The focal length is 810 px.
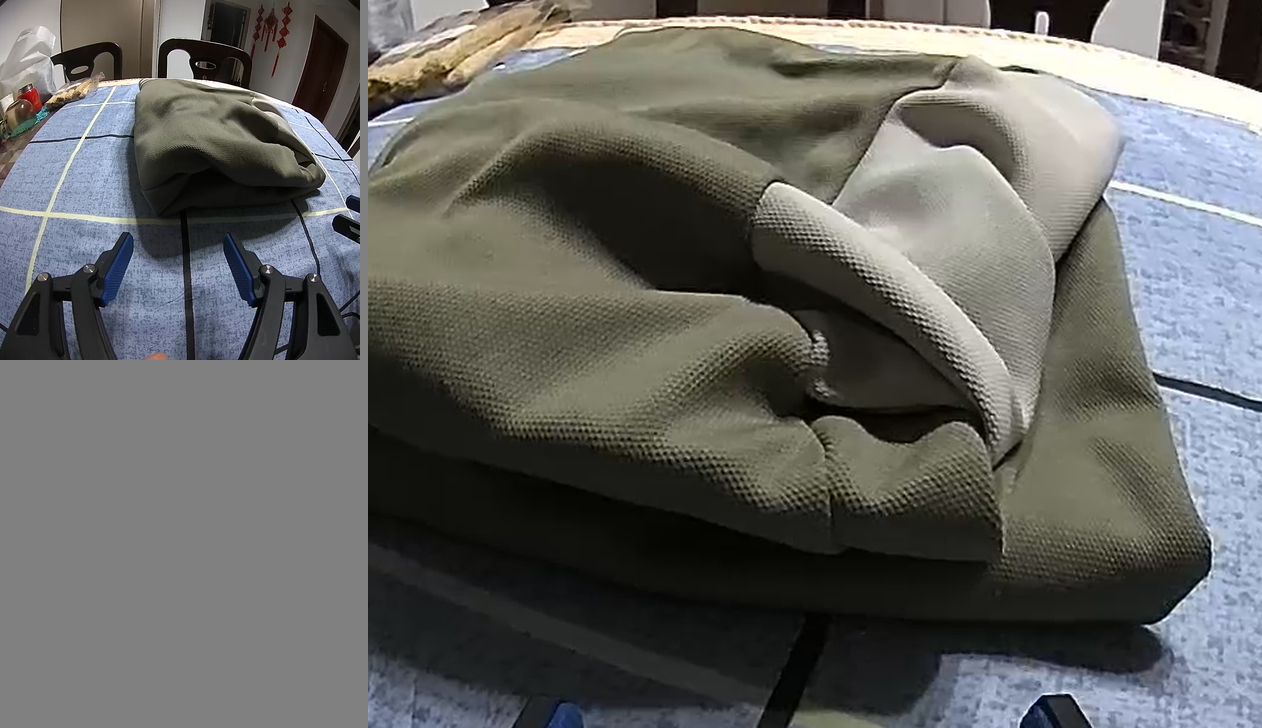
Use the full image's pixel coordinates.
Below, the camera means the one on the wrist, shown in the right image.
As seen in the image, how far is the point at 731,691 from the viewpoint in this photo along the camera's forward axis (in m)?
0.177

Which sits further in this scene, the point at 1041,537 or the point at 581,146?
the point at 581,146

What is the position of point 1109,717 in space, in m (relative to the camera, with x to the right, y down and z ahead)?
(0.070, 0.079, 0.167)

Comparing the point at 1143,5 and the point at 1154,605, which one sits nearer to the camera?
the point at 1154,605

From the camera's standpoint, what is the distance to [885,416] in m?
0.186

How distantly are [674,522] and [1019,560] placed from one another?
3.23 inches

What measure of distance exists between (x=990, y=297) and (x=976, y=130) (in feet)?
0.248

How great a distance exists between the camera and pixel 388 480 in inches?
8.08

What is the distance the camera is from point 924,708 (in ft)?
0.563

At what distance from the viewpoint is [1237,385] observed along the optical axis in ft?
0.853

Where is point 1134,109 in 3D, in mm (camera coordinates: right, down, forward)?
(197, -165, 464)

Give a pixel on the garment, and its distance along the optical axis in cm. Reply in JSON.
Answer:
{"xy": [696, 358], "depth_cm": 17.9}

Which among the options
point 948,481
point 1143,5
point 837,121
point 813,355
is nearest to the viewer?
point 948,481

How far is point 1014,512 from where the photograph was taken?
0.625ft

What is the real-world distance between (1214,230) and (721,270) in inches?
10.06

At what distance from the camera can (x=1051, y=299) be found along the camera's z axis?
22.3cm

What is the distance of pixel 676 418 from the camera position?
0.167 m

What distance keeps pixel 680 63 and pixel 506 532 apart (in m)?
0.260
